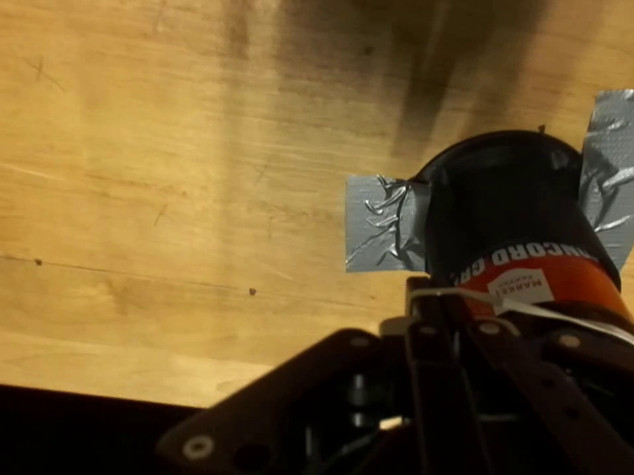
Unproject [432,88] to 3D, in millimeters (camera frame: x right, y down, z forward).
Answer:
(54, -69, 223)

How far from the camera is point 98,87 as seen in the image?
238mm

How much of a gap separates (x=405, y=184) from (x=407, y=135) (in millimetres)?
27

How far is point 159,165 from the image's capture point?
0.865 feet

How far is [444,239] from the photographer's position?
21.6 centimetres

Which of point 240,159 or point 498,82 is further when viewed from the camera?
point 240,159

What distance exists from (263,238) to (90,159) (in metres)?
0.102

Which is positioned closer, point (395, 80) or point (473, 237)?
point (473, 237)

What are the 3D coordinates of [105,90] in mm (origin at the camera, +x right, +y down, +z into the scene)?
(-101, -71, 239)

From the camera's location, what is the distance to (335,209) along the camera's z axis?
273 mm

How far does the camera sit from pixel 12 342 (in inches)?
14.78

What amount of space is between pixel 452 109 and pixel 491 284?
9.6 cm

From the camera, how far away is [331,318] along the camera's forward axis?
1.089 ft

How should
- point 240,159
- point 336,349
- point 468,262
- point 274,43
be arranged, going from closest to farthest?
point 336,349, point 468,262, point 274,43, point 240,159

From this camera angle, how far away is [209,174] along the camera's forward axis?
26.5 centimetres

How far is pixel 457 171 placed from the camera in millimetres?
234

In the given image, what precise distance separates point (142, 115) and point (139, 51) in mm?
32

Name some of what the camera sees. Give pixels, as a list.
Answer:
- thin whitish rubber band [548, 314]
